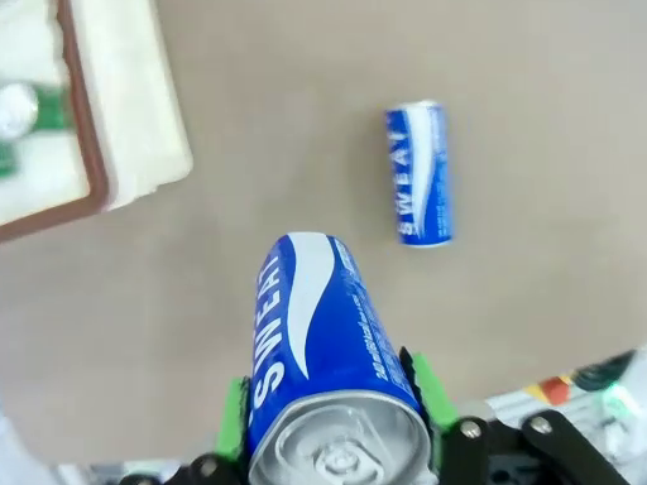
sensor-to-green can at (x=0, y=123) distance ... 29.4 centimetres
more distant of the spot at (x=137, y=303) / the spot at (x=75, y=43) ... the spot at (x=137, y=303)
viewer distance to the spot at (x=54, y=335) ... 48.2 centimetres
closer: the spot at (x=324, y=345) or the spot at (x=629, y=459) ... the spot at (x=324, y=345)
